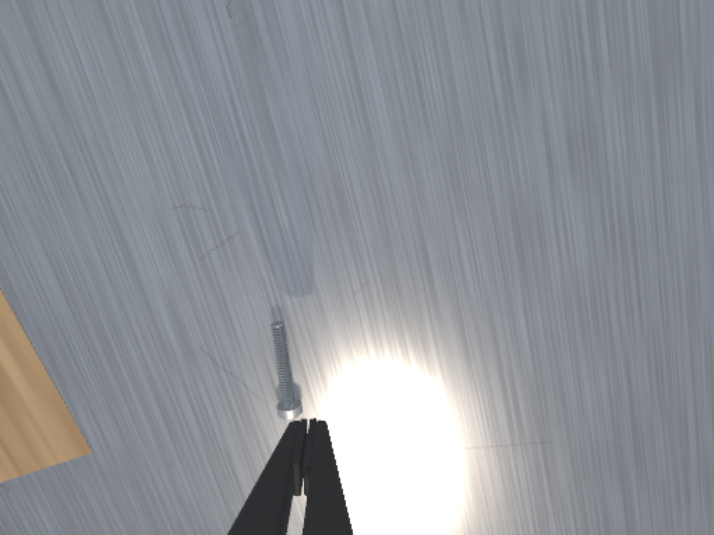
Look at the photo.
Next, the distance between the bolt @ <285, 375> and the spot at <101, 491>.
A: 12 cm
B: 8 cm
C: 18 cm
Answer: B
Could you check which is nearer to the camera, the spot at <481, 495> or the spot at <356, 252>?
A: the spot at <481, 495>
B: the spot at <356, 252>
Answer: B
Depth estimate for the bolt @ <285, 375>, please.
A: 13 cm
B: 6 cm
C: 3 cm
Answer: A
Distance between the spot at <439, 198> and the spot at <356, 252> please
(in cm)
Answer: 3 cm
